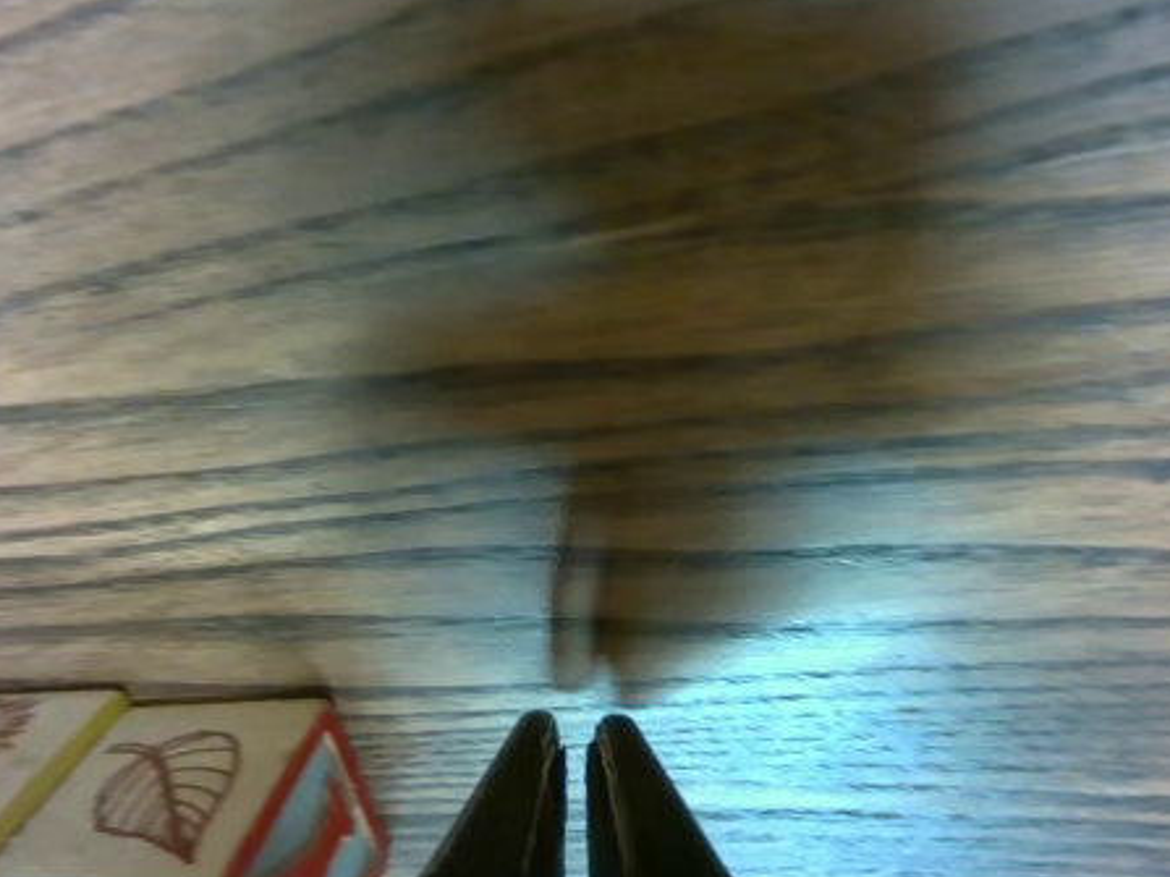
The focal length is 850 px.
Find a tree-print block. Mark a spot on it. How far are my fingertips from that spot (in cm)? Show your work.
Where the fingertips would meet: pixel (568, 761), depth ≈ 9.5 cm
Tree-print block: pixel (208, 823), depth ≈ 9.2 cm
Ahead = object depth - fingertip depth = 9.2 - 9.5 = -0.3 cm
Right of the fingertips ≈ -3.9 cm
Down from the fingertips ≈ 0.6 cm
Total distance = sqrt(ahead^2 + right^2 + down^2) = sqrt((-0.3)^2 + (-3.9)^2 + 0.6^2) = 4.0 cm
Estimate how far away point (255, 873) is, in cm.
9.0
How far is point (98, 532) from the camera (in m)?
0.10
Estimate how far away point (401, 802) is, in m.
0.12
